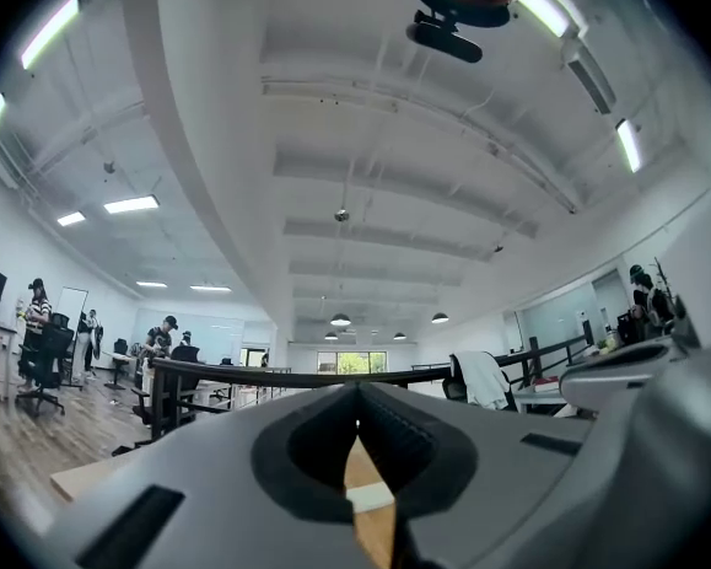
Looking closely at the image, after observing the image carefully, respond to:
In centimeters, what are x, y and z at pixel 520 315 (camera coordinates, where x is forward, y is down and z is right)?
(459.1, 91.9, 510.4)

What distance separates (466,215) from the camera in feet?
10.549

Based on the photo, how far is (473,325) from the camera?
5100 mm

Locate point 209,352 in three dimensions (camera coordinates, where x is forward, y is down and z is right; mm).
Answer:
(4073, 1822, -3980)

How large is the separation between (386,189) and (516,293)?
4.550 metres

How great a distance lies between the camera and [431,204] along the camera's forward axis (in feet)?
10.023

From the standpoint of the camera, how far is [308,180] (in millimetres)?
2571

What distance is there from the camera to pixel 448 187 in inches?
105.95

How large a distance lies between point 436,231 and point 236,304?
5.558 meters

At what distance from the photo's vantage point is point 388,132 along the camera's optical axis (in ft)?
6.316

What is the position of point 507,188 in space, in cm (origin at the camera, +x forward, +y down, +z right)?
(249.3, -168.7, 264.6)

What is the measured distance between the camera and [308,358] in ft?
17.464

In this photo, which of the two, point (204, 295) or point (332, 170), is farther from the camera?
point (204, 295)

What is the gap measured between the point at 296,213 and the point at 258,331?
3.592m

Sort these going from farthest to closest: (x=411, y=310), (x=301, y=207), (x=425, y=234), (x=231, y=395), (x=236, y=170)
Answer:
(x=411, y=310)
(x=425, y=234)
(x=301, y=207)
(x=231, y=395)
(x=236, y=170)

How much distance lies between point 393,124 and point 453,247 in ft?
10.595

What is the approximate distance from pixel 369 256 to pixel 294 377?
3.693 metres

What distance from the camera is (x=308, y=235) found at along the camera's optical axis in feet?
11.698

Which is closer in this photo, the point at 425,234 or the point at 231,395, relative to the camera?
the point at 231,395

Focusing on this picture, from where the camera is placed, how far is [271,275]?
3307 millimetres

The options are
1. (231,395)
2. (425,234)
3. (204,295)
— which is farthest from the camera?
(204,295)

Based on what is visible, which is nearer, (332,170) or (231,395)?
(231,395)

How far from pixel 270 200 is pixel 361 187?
140.1cm
